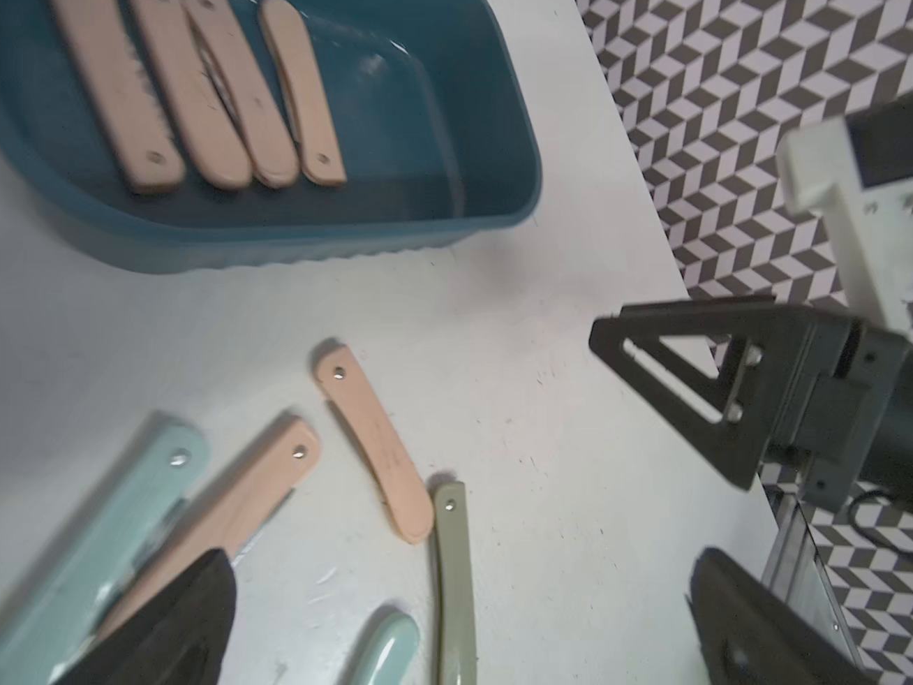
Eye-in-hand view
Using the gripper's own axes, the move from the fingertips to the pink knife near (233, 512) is 84 mm left, 69 mm down and 68 mm forward.
